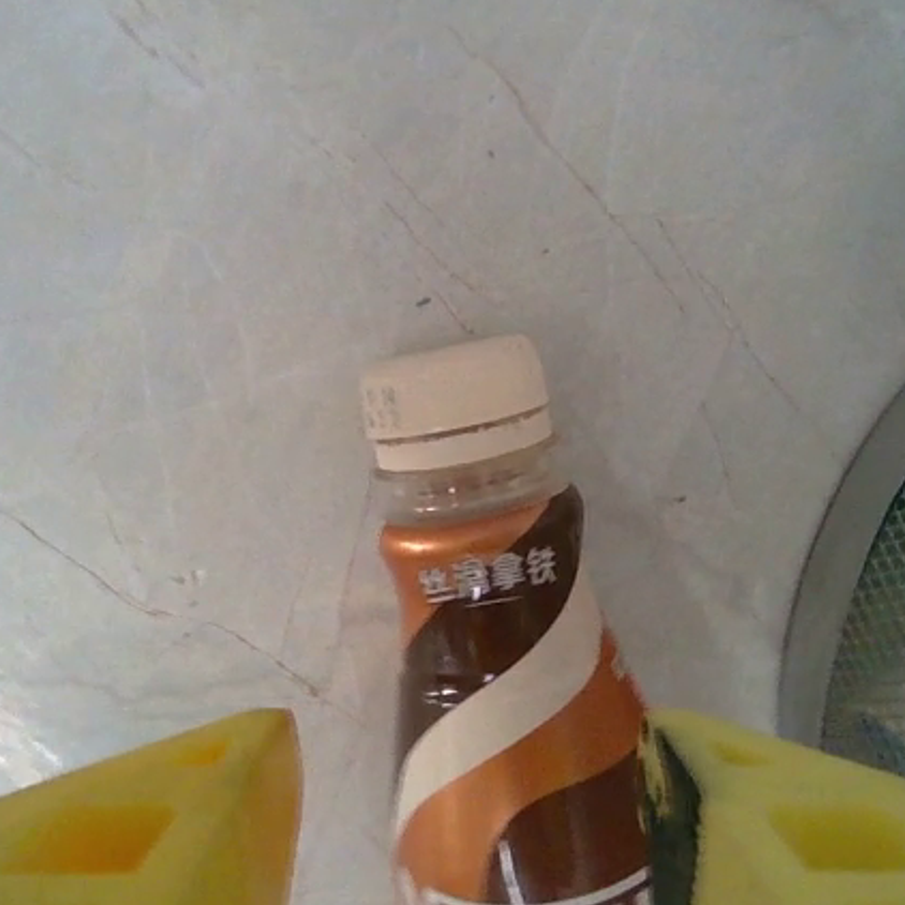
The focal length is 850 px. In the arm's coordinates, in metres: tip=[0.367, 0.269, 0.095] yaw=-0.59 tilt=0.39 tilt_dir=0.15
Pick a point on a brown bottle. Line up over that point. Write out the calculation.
Brown bottle: at (487, 650)
Going straight down, the gripper lands at: (349, 538)
Offset right in the picture ≈ 0.016 m
Offset up in the picture ≈ -0.007 m
Picture right, in the arm's axes = (cos(yaw), sin(yaw)) = (cos(-0.59), sin(-0.59)) = (0.831, -0.556)
Picture up, in the arm's axes = (-sin(yaw), cos(yaw)) = (0.556, 0.831)
Move = offset right × picture right + offset up × picture up = 0.016 × (0.831, -0.556) + (-0.007) × (0.556, 0.831) = (0.009, -0.015) m
New position = tip + move = (0.367, 0.269) + (0.009, -0.015) = (0.376, 0.254) m
Length of the move = √(0.009² + (-0.015)²) = 0.017 m
Lined up before the move (within 0.02 m)? 0.017 < 0.02, so yes
